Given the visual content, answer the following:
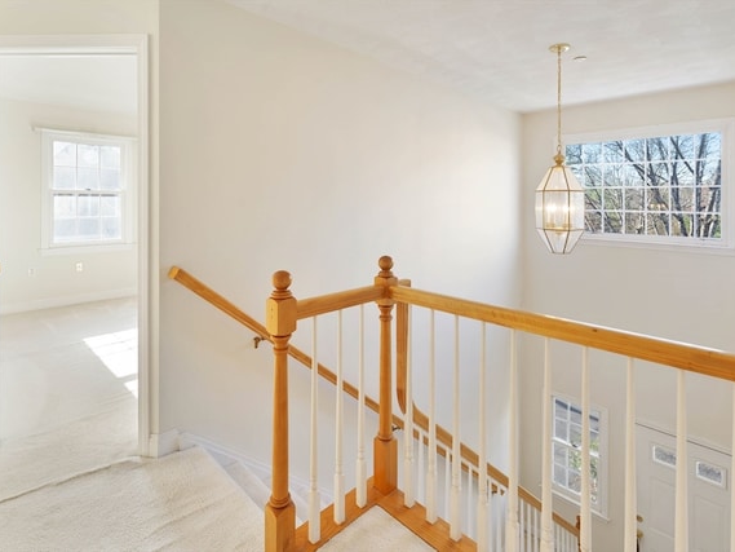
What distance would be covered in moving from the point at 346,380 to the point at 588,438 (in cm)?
222

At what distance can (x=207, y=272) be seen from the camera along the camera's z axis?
263 cm

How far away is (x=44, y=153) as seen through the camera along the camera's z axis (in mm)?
5789

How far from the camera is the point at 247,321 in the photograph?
2.62m

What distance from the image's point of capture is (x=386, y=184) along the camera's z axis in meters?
3.74

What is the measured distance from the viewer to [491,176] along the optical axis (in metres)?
5.02

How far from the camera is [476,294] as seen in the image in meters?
4.92

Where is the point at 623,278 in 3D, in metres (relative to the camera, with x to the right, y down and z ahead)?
(2.70, 0.03, 4.88)

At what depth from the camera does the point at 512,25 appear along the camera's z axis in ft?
9.39

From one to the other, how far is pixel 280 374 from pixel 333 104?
7.28ft

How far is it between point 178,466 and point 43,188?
16.4ft

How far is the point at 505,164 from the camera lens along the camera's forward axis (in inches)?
207

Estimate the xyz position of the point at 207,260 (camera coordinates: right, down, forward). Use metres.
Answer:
(-0.89, -0.09, 2.63)

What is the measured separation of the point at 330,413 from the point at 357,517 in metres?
1.48

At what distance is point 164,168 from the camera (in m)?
2.43

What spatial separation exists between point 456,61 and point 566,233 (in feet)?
5.09

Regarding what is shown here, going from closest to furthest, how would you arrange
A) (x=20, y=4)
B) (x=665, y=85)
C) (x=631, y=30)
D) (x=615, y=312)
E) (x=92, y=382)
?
1. (x=20, y=4)
2. (x=631, y=30)
3. (x=92, y=382)
4. (x=665, y=85)
5. (x=615, y=312)

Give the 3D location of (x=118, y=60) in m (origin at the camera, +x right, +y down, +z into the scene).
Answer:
(-2.06, -1.78, 3.93)

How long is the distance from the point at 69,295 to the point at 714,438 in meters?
7.42

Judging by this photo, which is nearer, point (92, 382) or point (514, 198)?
point (92, 382)

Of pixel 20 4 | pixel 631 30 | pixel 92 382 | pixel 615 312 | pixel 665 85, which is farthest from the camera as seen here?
pixel 615 312

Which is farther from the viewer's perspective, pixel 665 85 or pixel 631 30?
pixel 665 85

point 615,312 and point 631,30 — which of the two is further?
point 615,312
